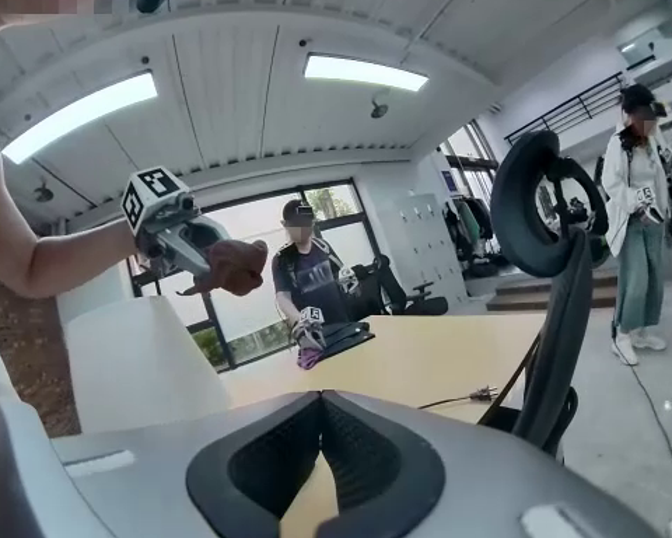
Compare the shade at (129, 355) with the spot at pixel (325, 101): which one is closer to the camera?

The shade at (129, 355).

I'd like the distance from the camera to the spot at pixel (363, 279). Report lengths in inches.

92.2 inches.

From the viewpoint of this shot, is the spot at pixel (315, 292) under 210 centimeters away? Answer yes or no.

Yes.

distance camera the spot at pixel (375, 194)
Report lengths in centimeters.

336.0 centimeters.

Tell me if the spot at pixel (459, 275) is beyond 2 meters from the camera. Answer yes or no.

Yes.

